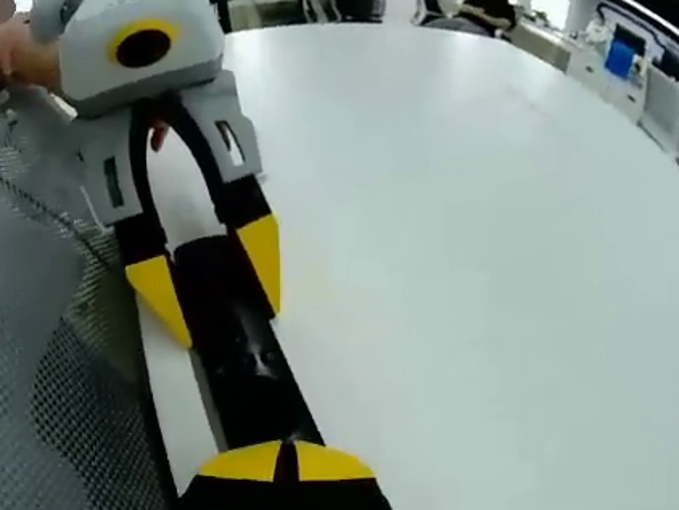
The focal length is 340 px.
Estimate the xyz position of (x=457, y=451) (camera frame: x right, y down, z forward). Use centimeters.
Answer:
(6.0, 9.0, 13.4)

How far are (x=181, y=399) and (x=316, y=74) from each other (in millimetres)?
430

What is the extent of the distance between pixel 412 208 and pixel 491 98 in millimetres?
331

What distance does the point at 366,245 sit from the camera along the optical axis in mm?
214

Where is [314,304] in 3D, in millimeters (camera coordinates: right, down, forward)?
(-13, 27, 182)

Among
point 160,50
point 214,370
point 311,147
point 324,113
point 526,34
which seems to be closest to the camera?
point 160,50

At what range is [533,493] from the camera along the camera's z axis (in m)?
0.118

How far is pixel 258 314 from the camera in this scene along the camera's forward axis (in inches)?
6.50

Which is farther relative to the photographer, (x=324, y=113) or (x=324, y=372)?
(x=324, y=113)

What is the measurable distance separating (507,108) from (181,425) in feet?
1.715

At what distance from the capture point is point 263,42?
556 mm

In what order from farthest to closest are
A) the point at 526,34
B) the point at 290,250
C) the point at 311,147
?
the point at 526,34 > the point at 311,147 > the point at 290,250

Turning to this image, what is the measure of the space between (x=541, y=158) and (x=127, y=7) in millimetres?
396

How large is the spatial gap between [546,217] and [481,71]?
438mm

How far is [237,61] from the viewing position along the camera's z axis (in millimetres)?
462

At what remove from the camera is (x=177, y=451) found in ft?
0.394

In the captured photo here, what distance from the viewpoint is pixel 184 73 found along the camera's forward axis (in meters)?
0.122

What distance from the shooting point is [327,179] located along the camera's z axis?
0.839 ft

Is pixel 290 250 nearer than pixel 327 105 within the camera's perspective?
Yes

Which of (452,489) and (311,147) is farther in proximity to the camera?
(311,147)

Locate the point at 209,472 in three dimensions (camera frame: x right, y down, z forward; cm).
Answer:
(-3.2, 5.8, 7.1)

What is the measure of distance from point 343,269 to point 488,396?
110 millimetres

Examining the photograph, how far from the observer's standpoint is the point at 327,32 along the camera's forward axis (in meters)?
0.630
